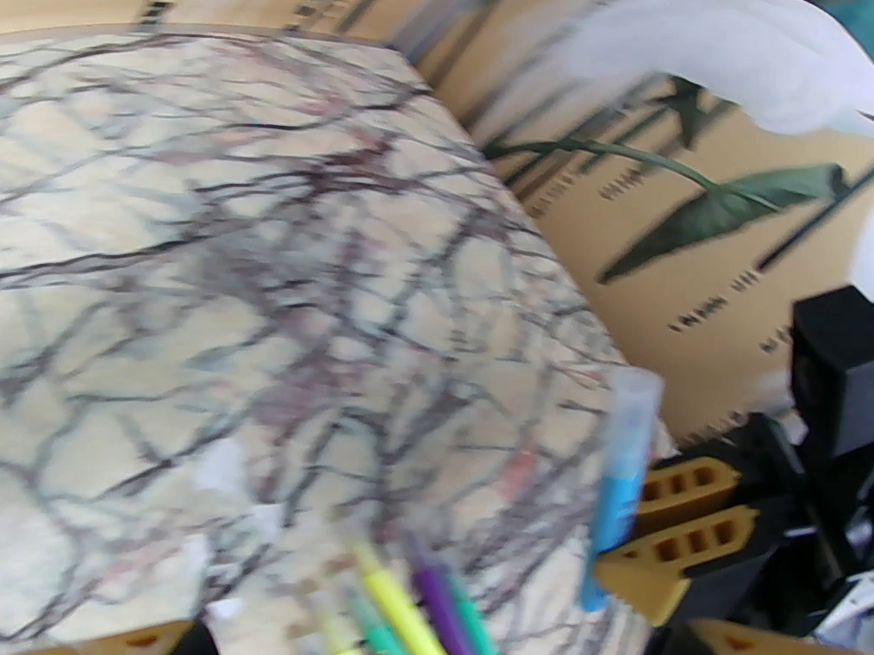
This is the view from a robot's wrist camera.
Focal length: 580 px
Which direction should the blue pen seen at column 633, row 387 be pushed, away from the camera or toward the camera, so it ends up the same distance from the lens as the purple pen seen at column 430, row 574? away from the camera
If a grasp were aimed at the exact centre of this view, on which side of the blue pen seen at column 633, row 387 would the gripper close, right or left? left
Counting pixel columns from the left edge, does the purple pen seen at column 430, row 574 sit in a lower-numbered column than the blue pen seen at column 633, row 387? yes
